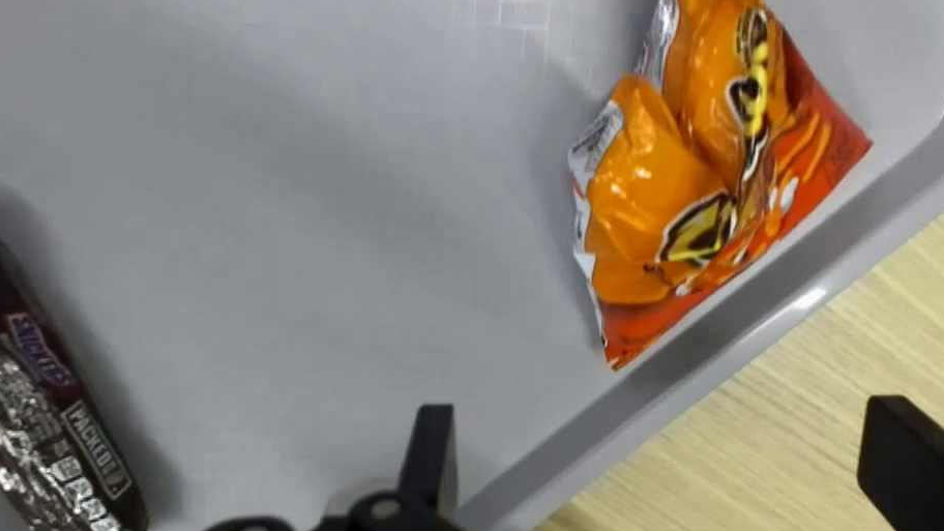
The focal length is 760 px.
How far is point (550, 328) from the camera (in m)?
0.290
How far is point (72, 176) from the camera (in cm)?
25.2
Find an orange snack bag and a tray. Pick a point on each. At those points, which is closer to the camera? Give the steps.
Orange snack bag: pixel (719, 144), depth ≈ 22.2 cm
Tray: pixel (255, 154), depth ≈ 25.6 cm
Comparison: 22.2 < 25.6
Answer: orange snack bag
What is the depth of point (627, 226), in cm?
22.3
